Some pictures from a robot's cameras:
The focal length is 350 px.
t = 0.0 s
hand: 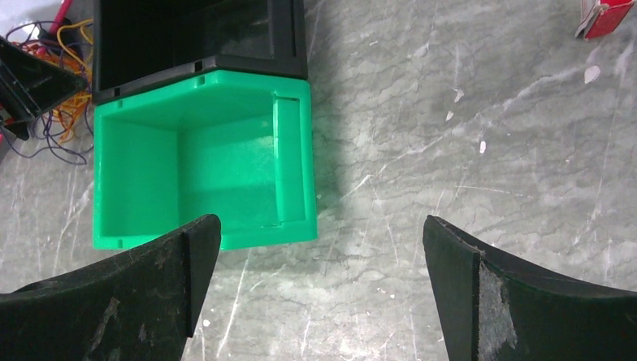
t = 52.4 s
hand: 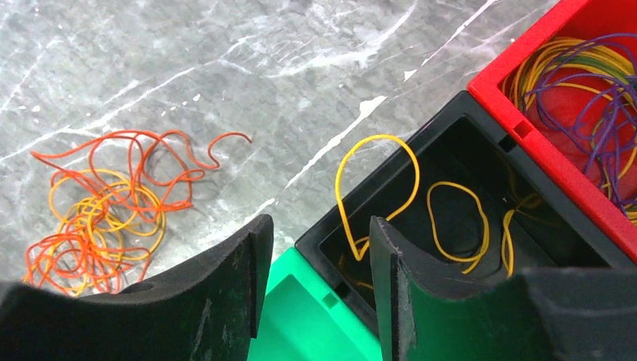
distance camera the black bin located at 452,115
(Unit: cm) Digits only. 17.4
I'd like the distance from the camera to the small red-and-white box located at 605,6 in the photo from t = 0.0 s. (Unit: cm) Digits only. 17.5
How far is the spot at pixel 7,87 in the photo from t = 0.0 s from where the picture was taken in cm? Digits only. 32.4
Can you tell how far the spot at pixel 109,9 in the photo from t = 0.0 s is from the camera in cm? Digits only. 31.3
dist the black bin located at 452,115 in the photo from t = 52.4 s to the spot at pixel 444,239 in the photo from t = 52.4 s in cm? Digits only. 10.7
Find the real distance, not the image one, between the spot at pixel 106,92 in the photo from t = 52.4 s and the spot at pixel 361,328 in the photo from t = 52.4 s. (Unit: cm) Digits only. 27.2
